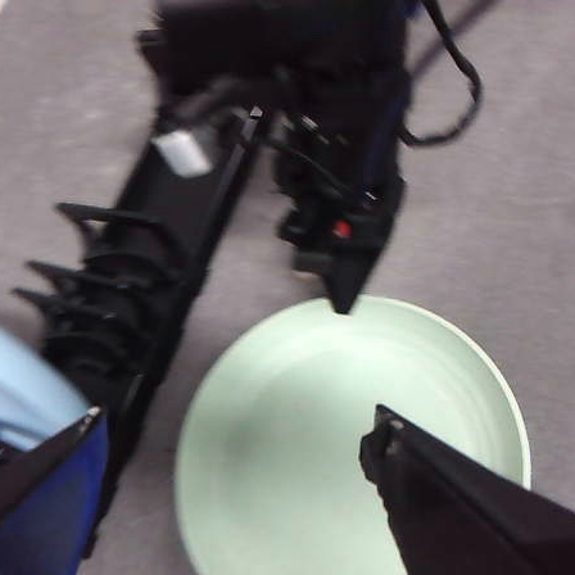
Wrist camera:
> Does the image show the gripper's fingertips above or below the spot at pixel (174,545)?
The gripper's fingertips appear above the spot at pixel (174,545) in the image.
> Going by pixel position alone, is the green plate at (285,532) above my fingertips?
No.
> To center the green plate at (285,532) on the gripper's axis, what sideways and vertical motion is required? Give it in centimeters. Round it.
Shift 3 cm to the right and 18 cm down.
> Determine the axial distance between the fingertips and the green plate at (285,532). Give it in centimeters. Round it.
Roughly 17 cm.
